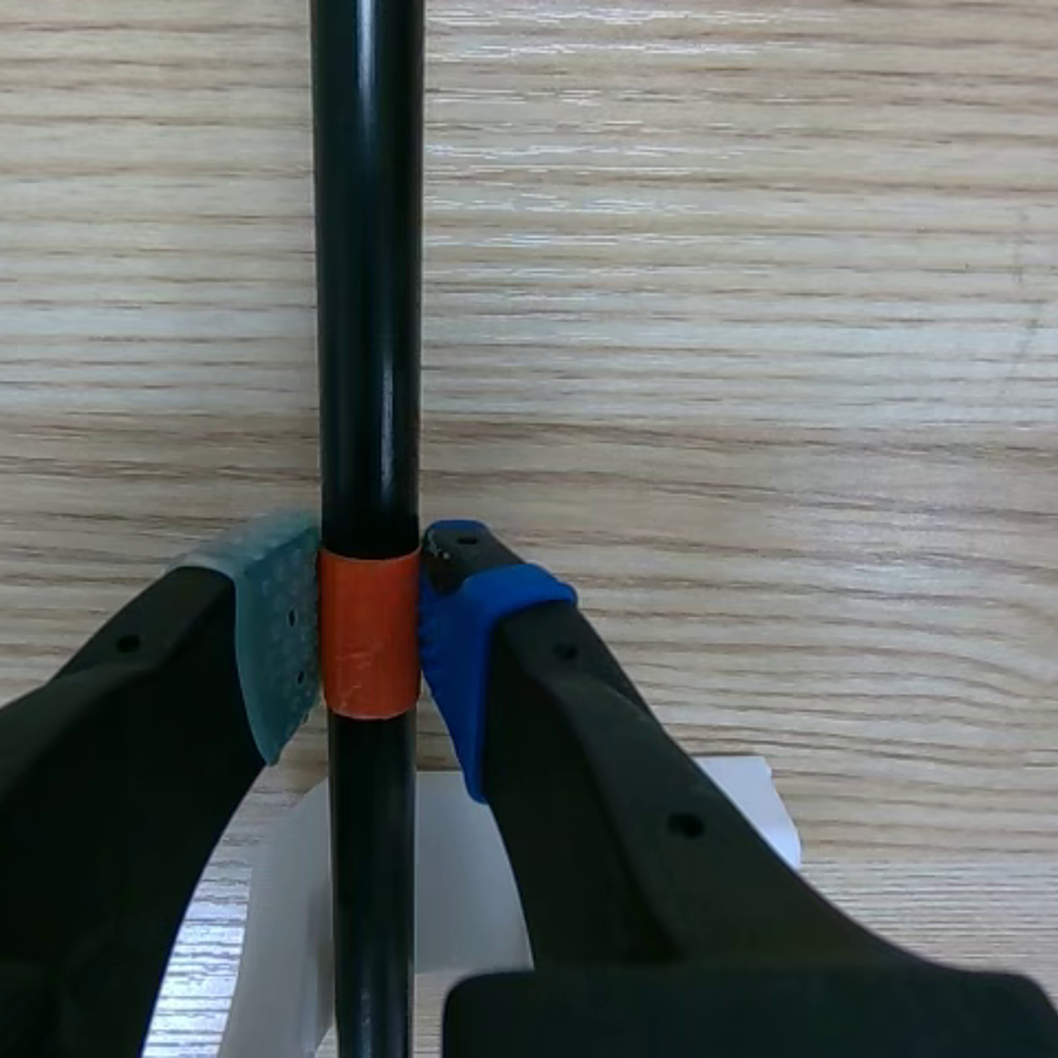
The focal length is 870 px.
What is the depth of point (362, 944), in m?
0.116
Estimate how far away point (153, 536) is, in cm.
12.7
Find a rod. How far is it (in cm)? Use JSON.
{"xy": [369, 265], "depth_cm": 9.2}
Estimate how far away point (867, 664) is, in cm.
13.9
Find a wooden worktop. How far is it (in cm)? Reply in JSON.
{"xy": [794, 331], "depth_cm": 11.7}
